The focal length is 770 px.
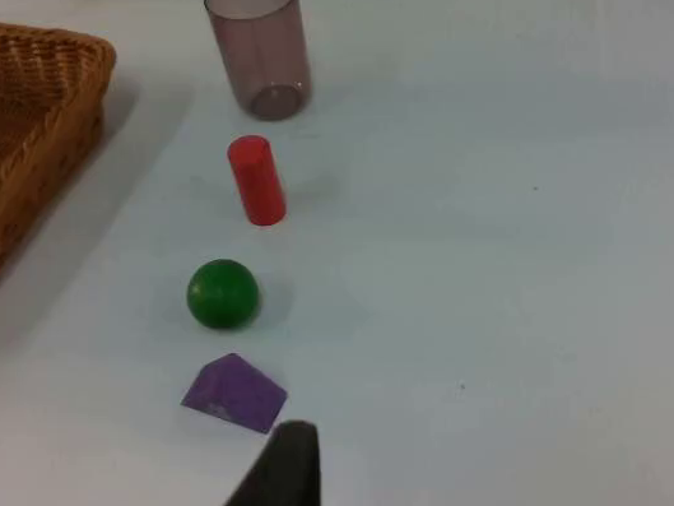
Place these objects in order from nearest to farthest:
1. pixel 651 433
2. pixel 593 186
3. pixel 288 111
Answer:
1. pixel 651 433
2. pixel 593 186
3. pixel 288 111

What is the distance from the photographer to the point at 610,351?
0.45 meters

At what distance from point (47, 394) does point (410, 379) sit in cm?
22.1

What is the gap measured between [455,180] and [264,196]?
13.9 cm

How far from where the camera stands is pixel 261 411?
0.44m

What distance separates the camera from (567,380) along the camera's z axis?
441 millimetres

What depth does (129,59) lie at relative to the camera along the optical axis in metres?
0.71

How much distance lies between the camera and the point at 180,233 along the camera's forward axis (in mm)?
557

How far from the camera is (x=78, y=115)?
0.58 meters

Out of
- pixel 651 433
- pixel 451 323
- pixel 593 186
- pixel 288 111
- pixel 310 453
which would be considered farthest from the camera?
pixel 288 111

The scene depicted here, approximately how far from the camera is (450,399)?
1.449ft

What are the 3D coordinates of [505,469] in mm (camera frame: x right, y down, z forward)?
(89, 115, 410)

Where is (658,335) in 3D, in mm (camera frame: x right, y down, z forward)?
(188, 49, 454)

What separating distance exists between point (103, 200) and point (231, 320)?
0.18m

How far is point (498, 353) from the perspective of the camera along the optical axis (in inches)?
18.02

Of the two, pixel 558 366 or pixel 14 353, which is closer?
pixel 558 366

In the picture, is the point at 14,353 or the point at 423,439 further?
the point at 14,353

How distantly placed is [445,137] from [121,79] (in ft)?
0.97

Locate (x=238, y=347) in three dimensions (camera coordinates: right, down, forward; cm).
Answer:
(-6.1, 5.9, 48.5)

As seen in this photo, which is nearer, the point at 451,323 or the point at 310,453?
the point at 310,453

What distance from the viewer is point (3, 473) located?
446 mm

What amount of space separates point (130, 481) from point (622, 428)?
10.64 inches

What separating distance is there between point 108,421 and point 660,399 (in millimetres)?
314
